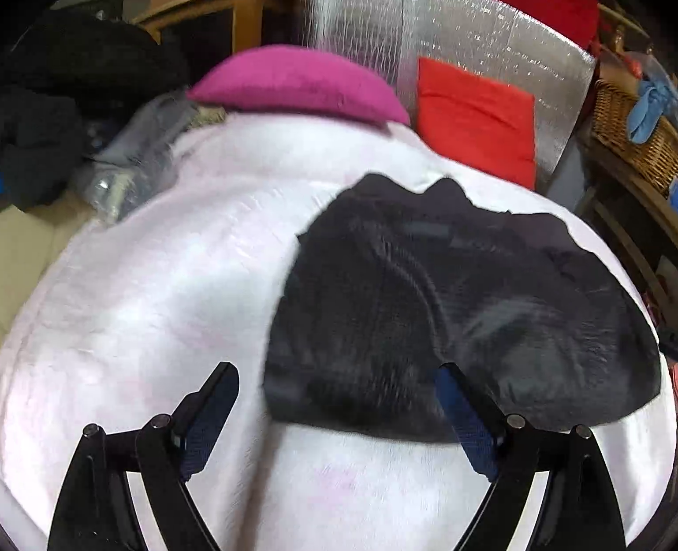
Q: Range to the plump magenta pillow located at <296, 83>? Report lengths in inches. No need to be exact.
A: around 14 inches
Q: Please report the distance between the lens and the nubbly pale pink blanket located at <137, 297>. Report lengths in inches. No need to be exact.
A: around 9 inches
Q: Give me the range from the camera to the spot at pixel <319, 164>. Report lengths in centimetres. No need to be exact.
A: around 41 centimetres
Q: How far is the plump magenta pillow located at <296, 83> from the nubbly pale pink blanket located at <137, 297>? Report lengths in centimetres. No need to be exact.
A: around 38 centimetres
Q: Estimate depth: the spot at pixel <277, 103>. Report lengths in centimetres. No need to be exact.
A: around 39 centimetres
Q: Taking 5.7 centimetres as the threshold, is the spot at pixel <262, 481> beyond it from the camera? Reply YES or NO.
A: YES
